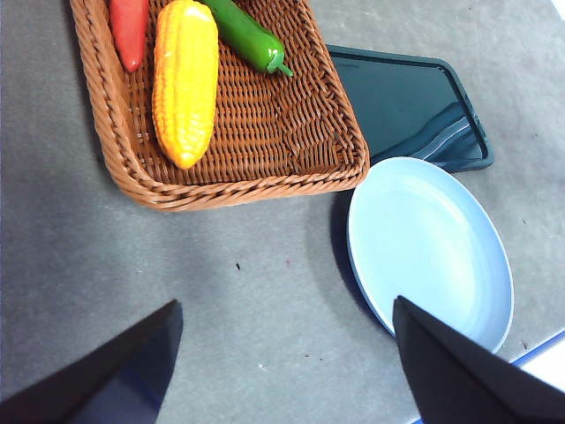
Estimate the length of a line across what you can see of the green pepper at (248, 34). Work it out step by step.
True size: about 3.1 cm
Edge pixels: (235, 51), (258, 23)
Size in the image = sqrt((258 - 235)^2 + (51 - 23)^2) = 36 px
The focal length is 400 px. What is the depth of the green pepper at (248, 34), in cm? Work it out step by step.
Distance from the camera = focal length * true size / size in the image = 400 * 3.1 / 36 = 34.4 cm
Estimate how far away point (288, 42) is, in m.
0.370
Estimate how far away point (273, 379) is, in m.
0.286
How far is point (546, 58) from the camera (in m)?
0.766
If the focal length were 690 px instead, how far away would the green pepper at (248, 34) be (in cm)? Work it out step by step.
Distance from the camera = focal length * true size / size in the image = 690 * 3.1 / 36 = 59.4 cm
